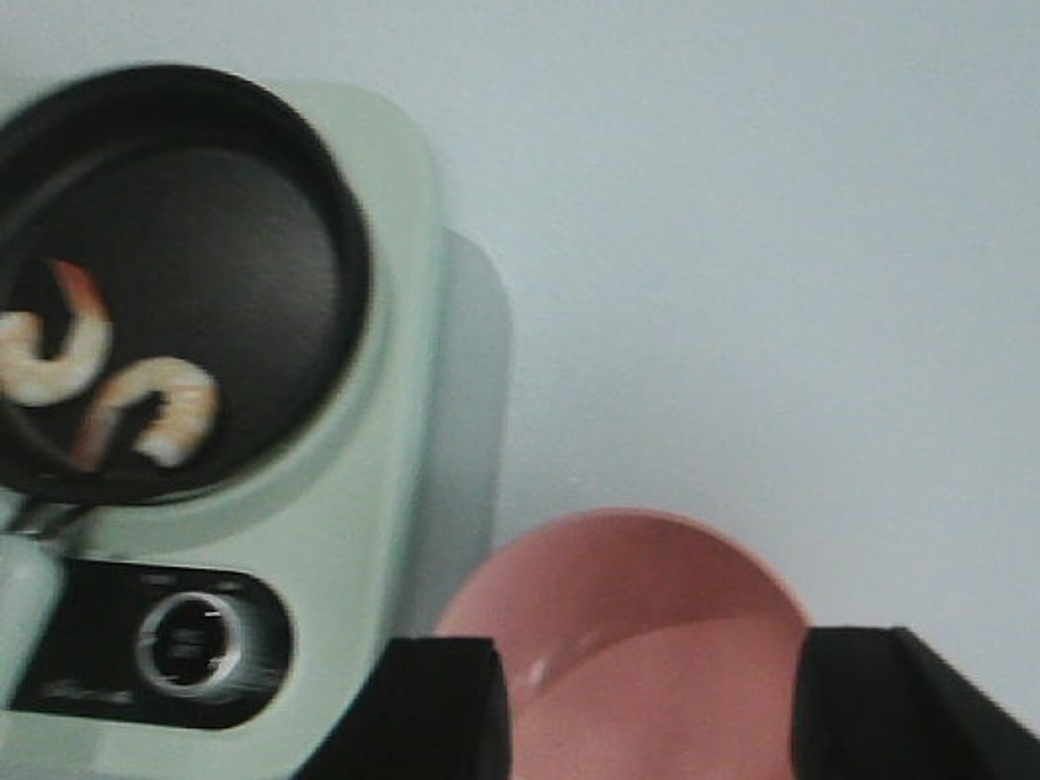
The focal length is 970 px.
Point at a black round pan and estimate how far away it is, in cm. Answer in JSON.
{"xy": [200, 247], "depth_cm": 34.5}
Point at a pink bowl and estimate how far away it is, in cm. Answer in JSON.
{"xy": [642, 721], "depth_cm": 31.9}
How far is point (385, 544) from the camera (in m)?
0.32
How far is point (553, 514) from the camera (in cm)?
36.1
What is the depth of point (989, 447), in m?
0.36
